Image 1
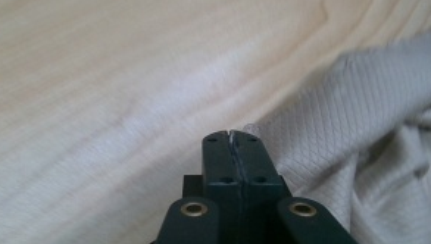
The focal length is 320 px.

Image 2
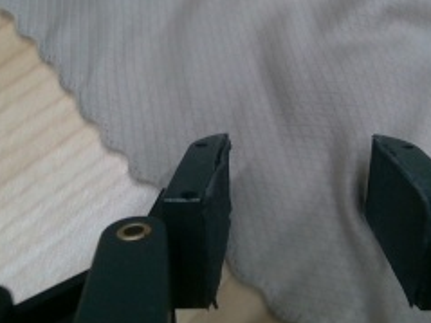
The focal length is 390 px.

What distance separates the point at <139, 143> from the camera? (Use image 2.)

12.1 centimetres or so.

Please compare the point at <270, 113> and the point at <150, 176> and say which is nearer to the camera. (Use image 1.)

Closer: the point at <150, 176>

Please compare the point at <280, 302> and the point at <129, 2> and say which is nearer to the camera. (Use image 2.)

The point at <280, 302> is closer.

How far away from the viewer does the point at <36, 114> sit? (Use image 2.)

Estimated at 12.8 centimetres.

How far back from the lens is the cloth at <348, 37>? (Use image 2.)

12.4 centimetres or so.

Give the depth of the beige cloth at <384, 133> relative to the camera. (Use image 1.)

It's 12.5 centimetres away.

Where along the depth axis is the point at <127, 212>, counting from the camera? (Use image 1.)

It's 11.4 centimetres away.

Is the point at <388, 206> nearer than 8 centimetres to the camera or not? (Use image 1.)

no

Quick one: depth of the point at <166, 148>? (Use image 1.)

Depth: 13.0 centimetres.

